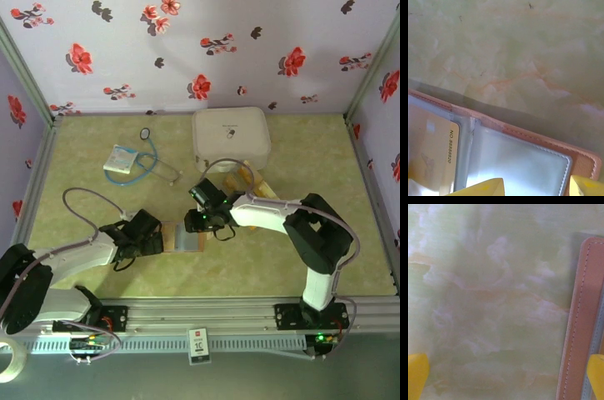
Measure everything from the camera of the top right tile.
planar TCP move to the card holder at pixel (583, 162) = 3 centimetres to the right; 0 centimetres up
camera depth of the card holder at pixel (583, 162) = 10 centimetres
